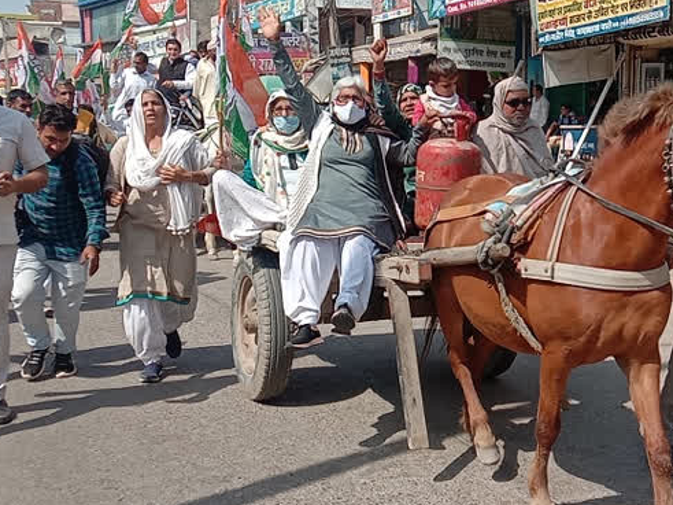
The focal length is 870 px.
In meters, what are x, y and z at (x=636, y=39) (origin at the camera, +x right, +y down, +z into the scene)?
(4.57, -3.25, 13.06)

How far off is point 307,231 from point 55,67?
640 inches

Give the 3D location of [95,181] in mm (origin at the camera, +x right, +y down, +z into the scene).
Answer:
(-1710, -502, 6215)

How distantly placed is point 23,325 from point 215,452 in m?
2.22

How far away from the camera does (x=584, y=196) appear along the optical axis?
3.71 metres

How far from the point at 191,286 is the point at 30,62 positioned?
36.5 feet

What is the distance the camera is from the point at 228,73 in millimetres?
6418

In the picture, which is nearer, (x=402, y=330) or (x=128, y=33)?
(x=402, y=330)

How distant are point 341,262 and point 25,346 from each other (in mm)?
3633

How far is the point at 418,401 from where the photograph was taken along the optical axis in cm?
461

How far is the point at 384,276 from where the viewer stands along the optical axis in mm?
4826

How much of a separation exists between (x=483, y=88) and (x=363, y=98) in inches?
621

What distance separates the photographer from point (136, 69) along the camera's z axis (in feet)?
42.0

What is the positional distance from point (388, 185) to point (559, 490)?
202cm

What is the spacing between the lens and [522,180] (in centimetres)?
480

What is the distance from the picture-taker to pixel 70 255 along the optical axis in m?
6.23

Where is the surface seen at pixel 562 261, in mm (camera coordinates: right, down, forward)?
(963, 38, 3673)

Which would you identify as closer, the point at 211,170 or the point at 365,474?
the point at 365,474

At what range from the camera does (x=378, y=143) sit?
5245mm

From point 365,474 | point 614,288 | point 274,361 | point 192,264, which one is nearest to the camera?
point 614,288

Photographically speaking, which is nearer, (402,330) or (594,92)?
(402,330)

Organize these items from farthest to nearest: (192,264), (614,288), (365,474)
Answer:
(192,264), (365,474), (614,288)

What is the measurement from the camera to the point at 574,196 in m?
3.76
